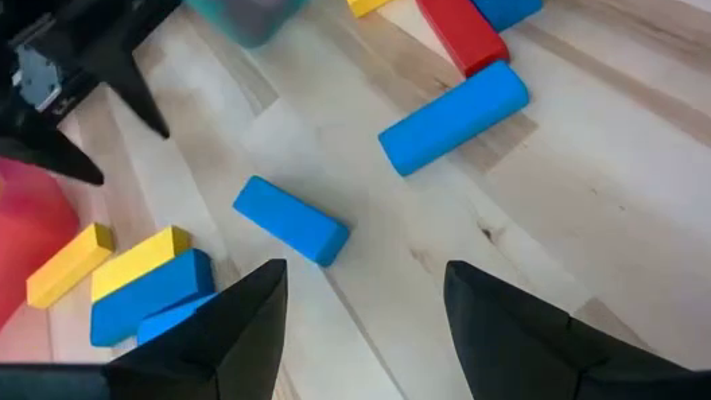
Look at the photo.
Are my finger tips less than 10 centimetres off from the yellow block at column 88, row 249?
no
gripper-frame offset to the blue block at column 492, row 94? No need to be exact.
The hand-frame displacement from the fingertips to the blue block at column 492, row 94 is 7 centimetres right, 3 centimetres up and 13 centimetres forward.
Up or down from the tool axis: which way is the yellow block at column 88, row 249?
To aim directly at the yellow block at column 88, row 249, the end effector must shift, in its own frame, down.
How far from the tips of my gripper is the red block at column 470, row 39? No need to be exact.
The red block at column 470, row 39 sits 18 centimetres from the gripper's fingertips.
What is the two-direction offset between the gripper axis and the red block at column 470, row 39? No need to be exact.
The alignment correction needed for the red block at column 470, row 39 in the gripper frame is 7 centimetres right and 6 centimetres up.
